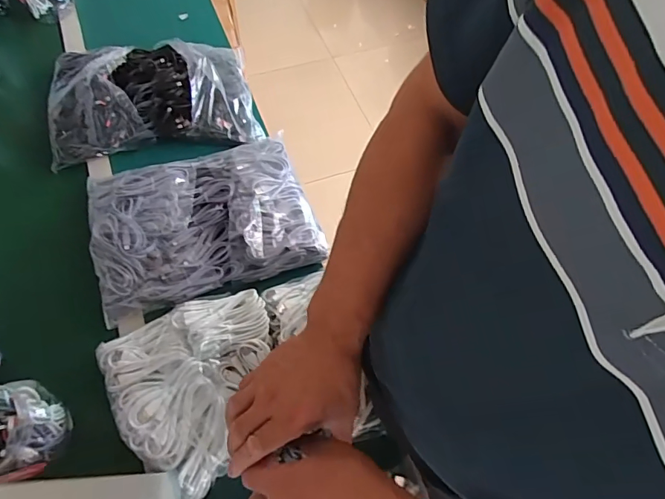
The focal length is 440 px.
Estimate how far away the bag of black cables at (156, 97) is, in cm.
81.5
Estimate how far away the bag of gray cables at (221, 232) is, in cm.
71.0
